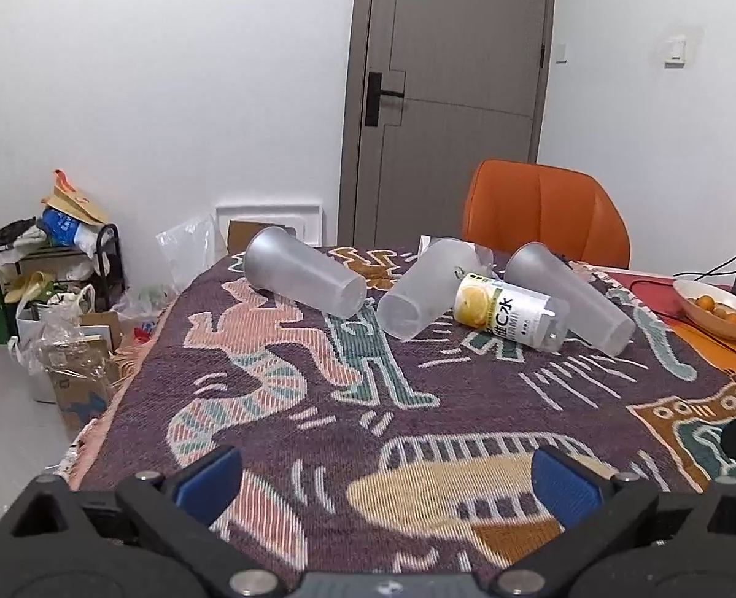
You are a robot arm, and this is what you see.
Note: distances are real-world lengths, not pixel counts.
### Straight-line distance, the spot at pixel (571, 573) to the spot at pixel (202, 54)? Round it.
79 inches

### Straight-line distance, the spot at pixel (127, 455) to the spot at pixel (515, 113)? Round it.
80 inches

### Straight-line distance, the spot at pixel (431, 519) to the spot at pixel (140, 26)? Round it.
81 inches

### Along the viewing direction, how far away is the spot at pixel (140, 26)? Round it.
59 inches

